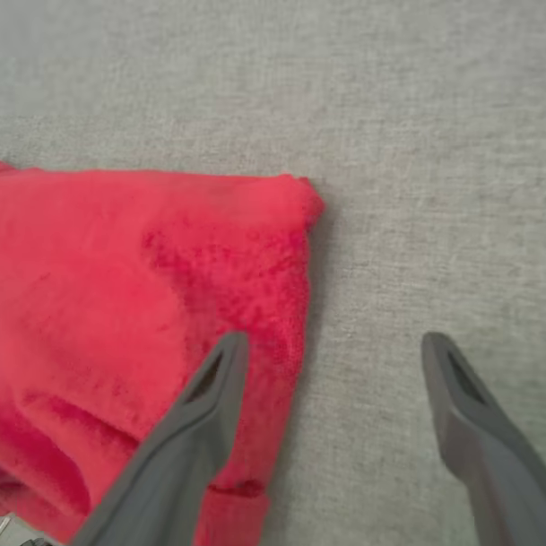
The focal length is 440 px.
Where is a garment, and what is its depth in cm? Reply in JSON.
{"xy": [69, 281], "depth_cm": 15.4}
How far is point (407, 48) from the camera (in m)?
0.147
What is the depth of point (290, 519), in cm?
14.4
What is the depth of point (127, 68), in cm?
20.6
